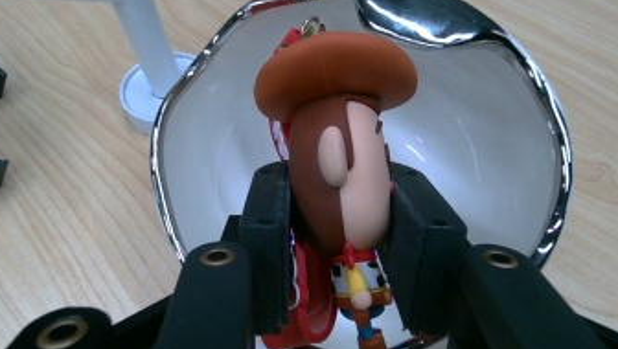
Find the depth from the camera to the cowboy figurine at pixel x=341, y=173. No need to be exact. 8 centimetres.
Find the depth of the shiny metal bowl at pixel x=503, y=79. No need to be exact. 13 centimetres.
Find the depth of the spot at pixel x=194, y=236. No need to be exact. 14 centimetres.
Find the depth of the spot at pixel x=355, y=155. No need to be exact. 9 centimetres.
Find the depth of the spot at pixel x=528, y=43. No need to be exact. 28 centimetres.
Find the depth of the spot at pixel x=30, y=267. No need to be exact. 20 centimetres.
